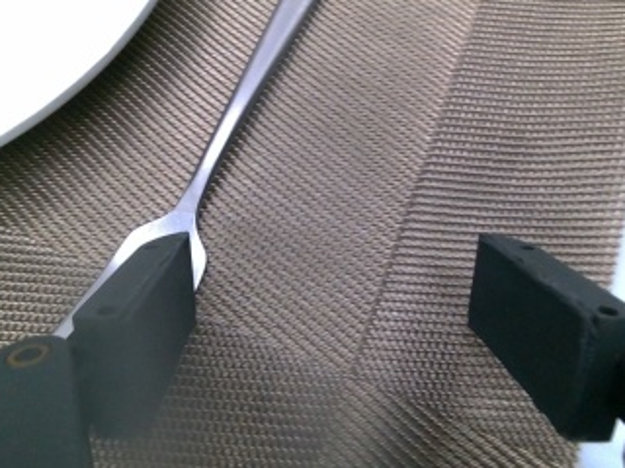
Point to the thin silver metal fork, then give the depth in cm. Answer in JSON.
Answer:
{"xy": [217, 147], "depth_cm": 12.0}

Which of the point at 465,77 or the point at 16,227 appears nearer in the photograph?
the point at 16,227

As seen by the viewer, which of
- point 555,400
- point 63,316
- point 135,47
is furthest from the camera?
point 135,47

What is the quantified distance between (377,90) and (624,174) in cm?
7.5

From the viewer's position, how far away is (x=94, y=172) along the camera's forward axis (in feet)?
0.379

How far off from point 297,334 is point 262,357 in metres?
0.011

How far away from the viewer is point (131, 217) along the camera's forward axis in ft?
0.370

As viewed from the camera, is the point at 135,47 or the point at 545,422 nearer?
the point at 545,422

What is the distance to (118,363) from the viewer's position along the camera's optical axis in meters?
0.063

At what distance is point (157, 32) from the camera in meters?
0.129

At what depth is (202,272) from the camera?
11.0 cm

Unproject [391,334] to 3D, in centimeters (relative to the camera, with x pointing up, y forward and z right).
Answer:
(-2.6, 10.9, 2.0)

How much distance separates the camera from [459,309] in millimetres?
112

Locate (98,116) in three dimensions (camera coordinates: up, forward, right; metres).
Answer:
(0.034, 0.120, -0.062)

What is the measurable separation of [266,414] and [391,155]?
0.255ft

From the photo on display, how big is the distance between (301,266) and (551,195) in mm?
74

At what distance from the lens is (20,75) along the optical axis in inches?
4.53

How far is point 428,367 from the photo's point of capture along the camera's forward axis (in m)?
0.108

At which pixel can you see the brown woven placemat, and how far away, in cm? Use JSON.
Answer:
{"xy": [428, 195], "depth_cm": 12.1}
